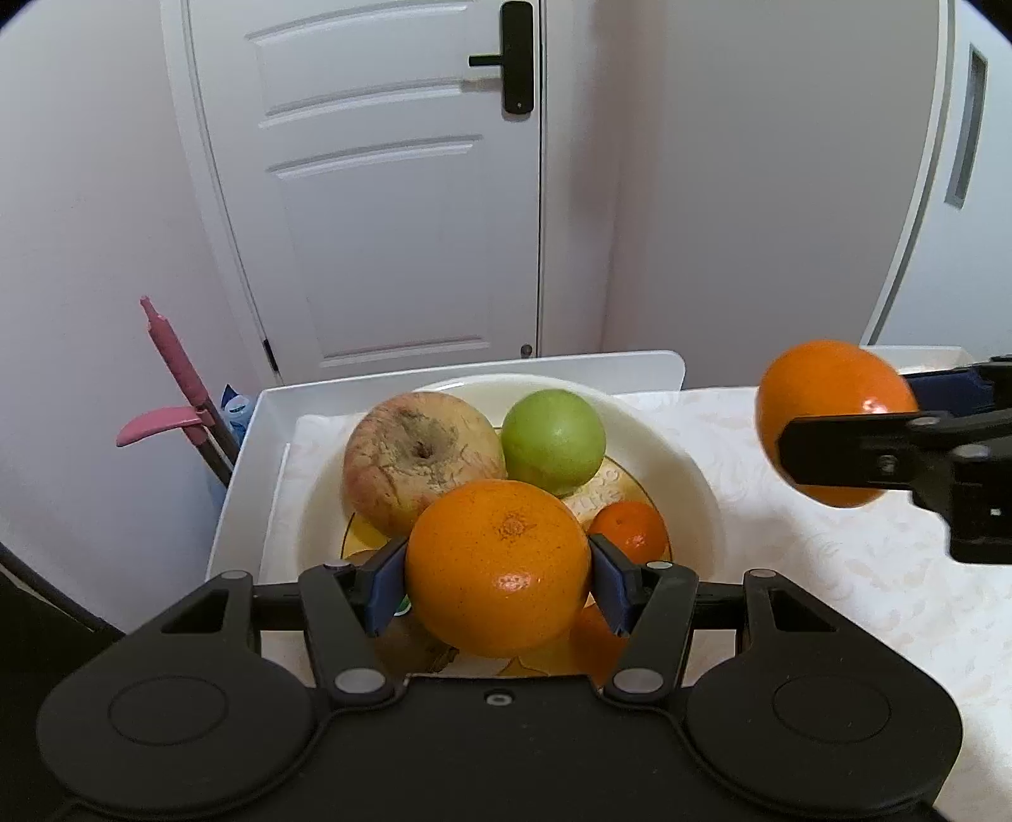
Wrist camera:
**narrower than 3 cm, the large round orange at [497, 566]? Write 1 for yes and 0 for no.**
0

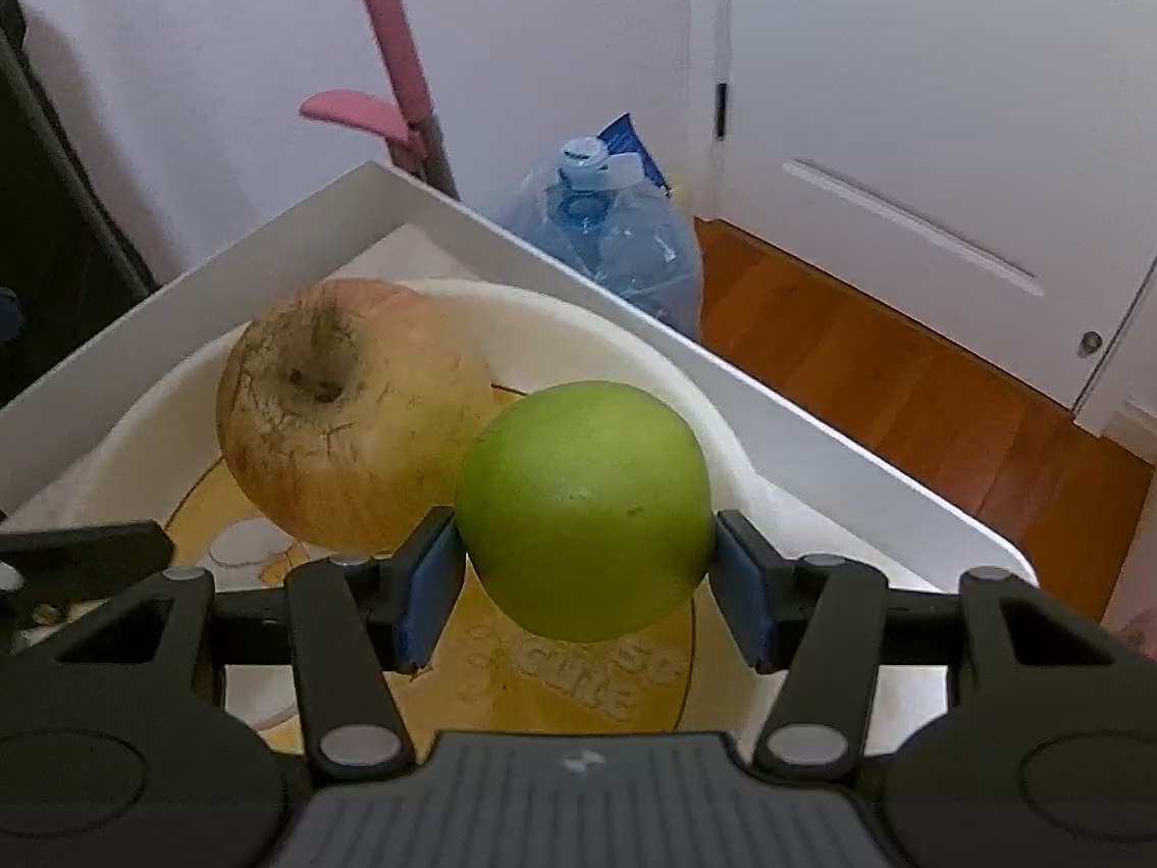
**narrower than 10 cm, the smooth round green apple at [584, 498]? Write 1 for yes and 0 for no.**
1

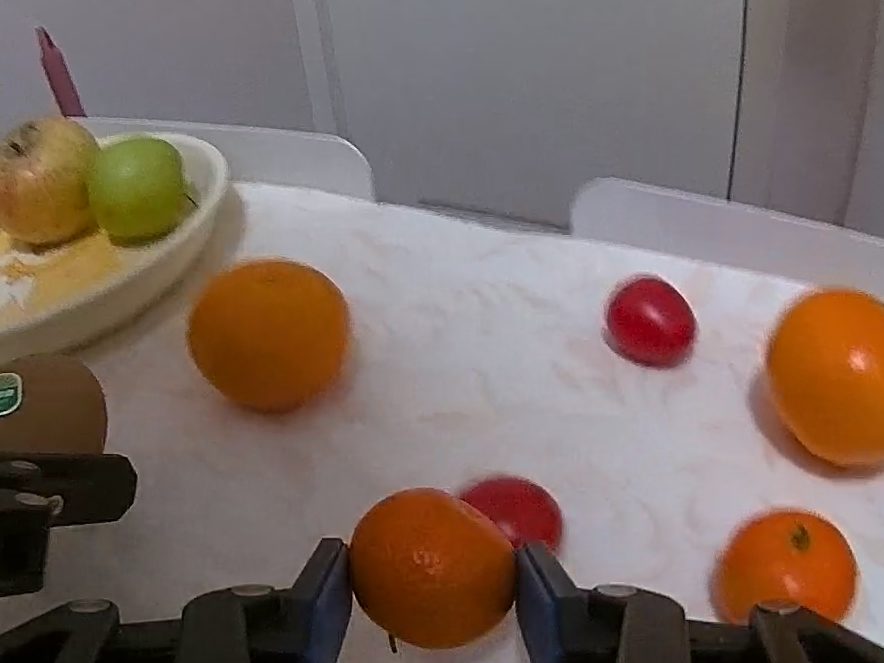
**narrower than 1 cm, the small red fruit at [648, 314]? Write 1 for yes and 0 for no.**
0

